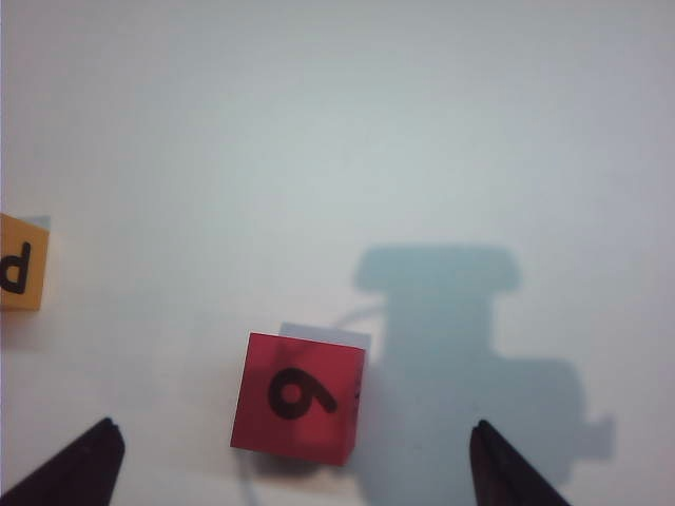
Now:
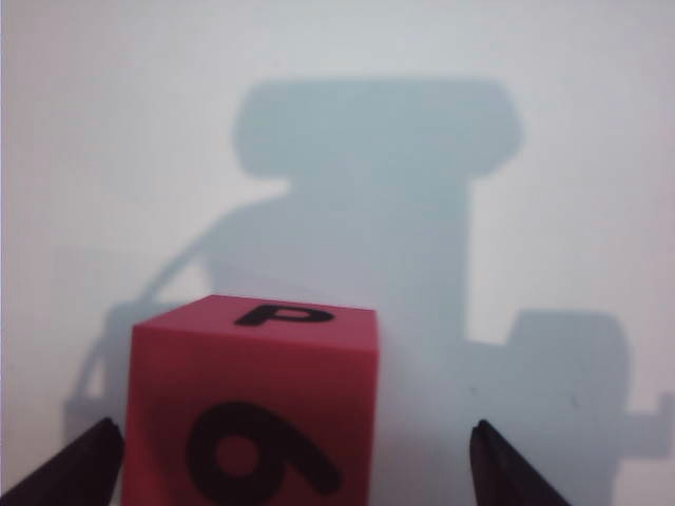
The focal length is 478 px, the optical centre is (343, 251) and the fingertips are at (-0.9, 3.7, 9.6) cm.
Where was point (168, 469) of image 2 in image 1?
[259, 398]
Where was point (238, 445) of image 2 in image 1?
[292, 388]
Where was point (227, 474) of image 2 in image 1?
[286, 402]
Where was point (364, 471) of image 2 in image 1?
[347, 402]
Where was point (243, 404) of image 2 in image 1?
[295, 369]
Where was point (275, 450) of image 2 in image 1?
[308, 391]
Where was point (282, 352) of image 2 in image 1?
[314, 346]
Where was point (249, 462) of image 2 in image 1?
[296, 396]
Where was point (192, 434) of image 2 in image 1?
[272, 382]
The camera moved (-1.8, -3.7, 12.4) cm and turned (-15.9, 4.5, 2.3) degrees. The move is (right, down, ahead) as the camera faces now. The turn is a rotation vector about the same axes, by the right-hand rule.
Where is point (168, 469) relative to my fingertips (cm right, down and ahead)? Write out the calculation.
Match in image 1: (259, 398)
Lens distortion: small
Without the rotation = (259, 398) rotated by (15.9, -4.5, -2.3) degrees = (227, 266)
Shift in y = 266 - 469 = -203 px
Pixels from centre = 266 - 251 = 15 px
Depth = (focal length · move down - pixels from centre · move ahead) / shift = (478 · (-3.7) - 15 · 12.4) / (-203) = (-1768.6 - 186) / (-203) = -1954.6 / (-203) = 9.6 cm
Right of the camera = (x - centre x) · depth / focal length = (168 - 343) · 9.6 / 478 = -3.5 cm
Down from the camera = (y - centre y) · depth / focal length = (469 - 251) · 9.6 / 478 = 4.4 cm
Offset = (right, down, depth) - fingertips = (-3.5, 4.4, 9.6) - (-0.9, 3.7, 9.6) = (-2.6, 0.7, 0.0) cm
Would closing now pinch that exact spot? maybe
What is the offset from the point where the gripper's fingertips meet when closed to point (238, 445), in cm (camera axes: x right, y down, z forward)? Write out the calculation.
Match in image 1: (292, 388)
Lens distortion: small
Without the rotation = (292, 388) rotated by (15.9, -4.5, -2.3) degrees = (259, 255)
Shift in y = 255 - 445 = -190 px
Pixels from centre = 255 - 251 = 4 px
Depth = (focal length · move down - pixels from centre · move ahead) / shift = (478 · (-3.7) - 4 · 12.4) / (-190) = (-1768.6 - 49.6) / (-190) = -1818.2 / (-190) = 9.6 cm
Right of the camera = (x - centre x) · depth / focal length = (238 - 343) · 9.6 / 478 = -2.1 cm
Down from the camera = (y - centre y) · depth / focal length = (445 - 251) · 9.6 / 478 = 3.9 cm
Offset = (right, down, depth) - fingertips = (-2.1, 3.9, 9.6) - (-0.9, 3.7, 9.6) = (-1.2, 0.2, 0.0) cm
Would closing now pinch that exact spot? yes
